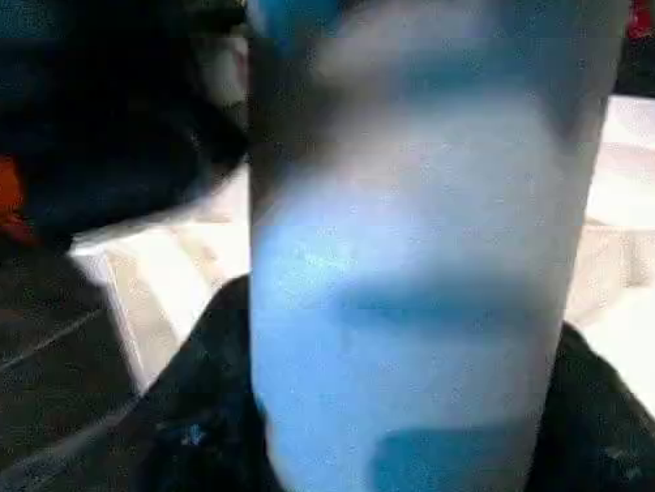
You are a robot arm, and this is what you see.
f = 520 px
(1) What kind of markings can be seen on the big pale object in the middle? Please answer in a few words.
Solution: Blurry blue patches
(2) the point located at (416,320) further than 10cm from cam
Solution: No.
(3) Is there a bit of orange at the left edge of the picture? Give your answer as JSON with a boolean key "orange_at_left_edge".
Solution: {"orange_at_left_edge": true}
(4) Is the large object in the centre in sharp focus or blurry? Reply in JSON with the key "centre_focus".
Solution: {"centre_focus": "blurry"}
